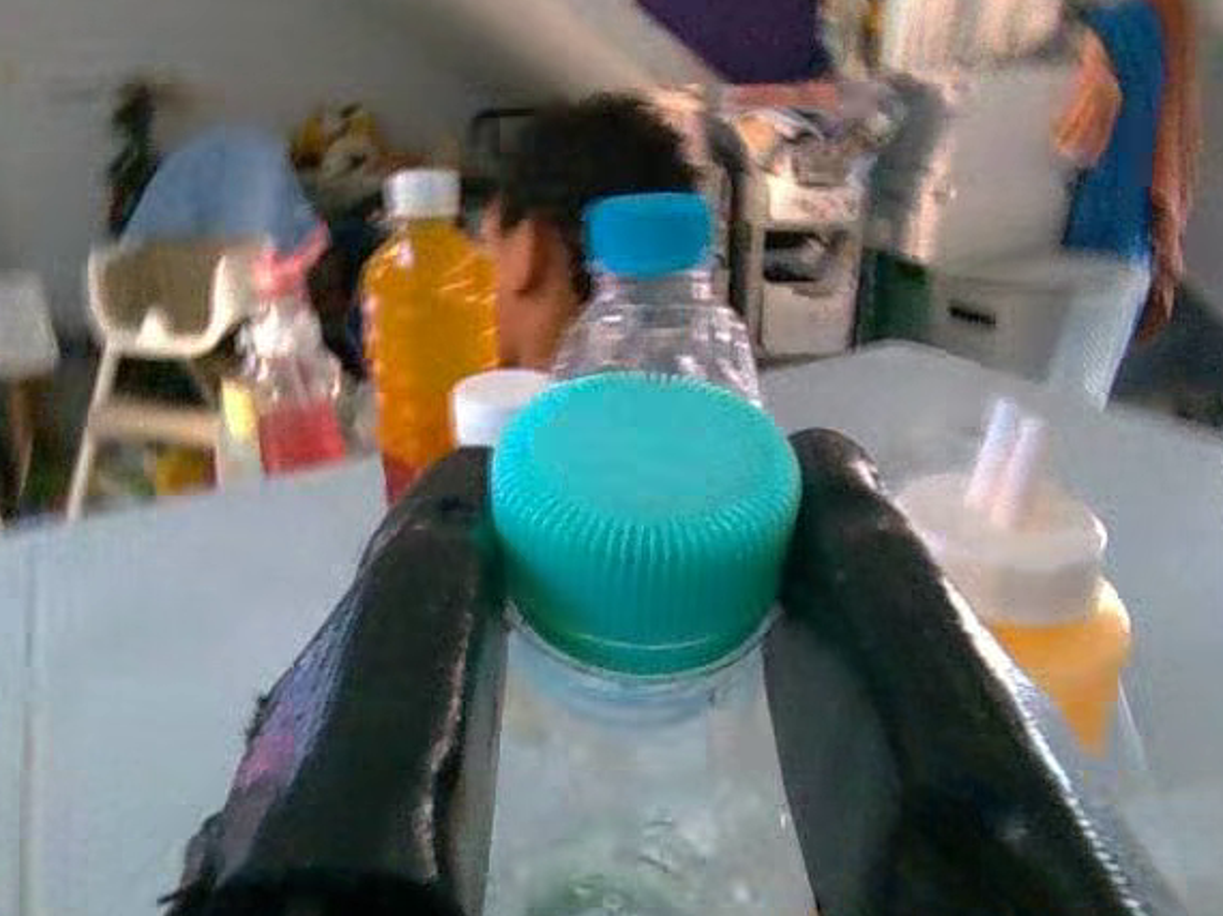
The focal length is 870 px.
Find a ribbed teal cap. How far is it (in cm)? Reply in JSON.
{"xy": [646, 492], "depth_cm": 8.0}
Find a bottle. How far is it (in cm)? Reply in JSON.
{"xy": [428, 279], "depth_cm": 41.3}
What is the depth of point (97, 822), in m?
0.317
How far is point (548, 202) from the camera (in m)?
0.806
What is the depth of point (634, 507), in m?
0.078
